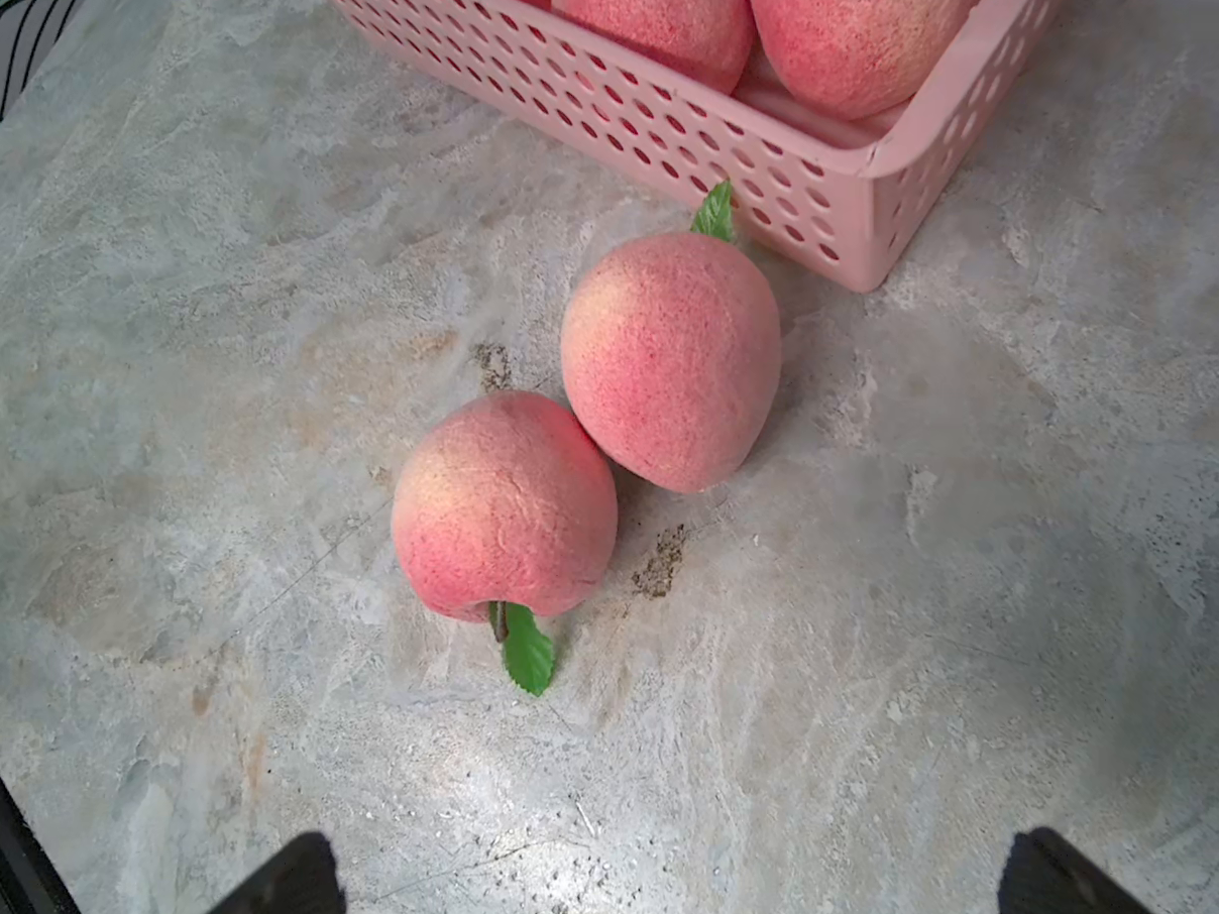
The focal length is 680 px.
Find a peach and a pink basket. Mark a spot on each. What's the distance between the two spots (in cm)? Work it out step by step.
Peach: pixel (672, 329), depth ≈ 19.9 cm
Pink basket: pixel (840, 187), depth ≈ 19.2 cm
Offset in the image plane ≈ 5.9 cm
Depth offset = 19.9 - 19.2 = 0.7 cm
Straight-line distance = √(offset in the image plane² + depth offset²) = √(5.9² + 0.7²) = 5.9 cm
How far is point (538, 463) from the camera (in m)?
0.210
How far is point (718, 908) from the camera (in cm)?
21.9
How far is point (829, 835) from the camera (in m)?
0.214
